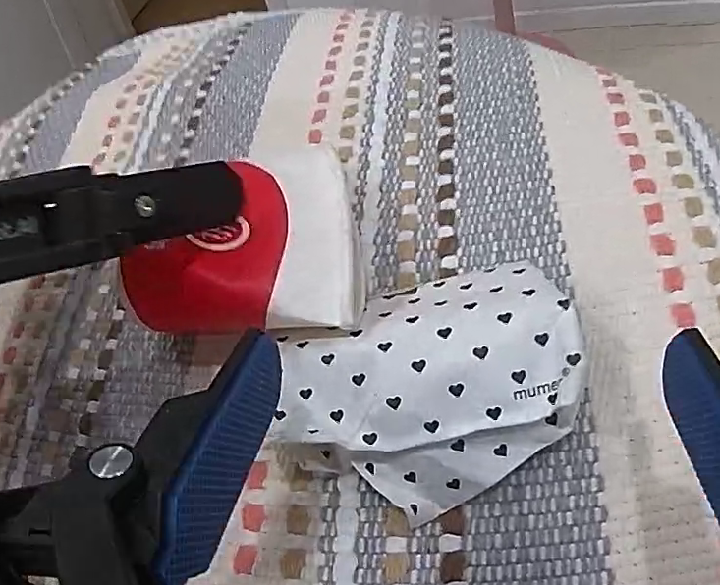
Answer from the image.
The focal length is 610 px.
Q1. How far into the scene is the point at column 123, row 387, counting from the camera? (Unit: centimeters)
A1. 19.8 centimetres

Q2. How far away does the cup near column 253, row 253 sit from the point where this was shot? (Unit: centimeters)
A2. 17.9 centimetres

Q3. The point at column 115, row 32 — depth? (Unit: centimeters)
A3. 217.3 centimetres

Q4. Along the viewing direction, how far away is the point at column 314, row 504? (Unit: centimeters)
A4. 15.9 centimetres

Q5. Let me check the distance from the cup near column 253, row 253 to the point at column 143, row 231. (Unit: centimeters)
A5. 4.0 centimetres

Q6. If you measured from the camera, would the point at column 62, row 314 or the point at column 286, row 272 be closer?
A6. the point at column 286, row 272

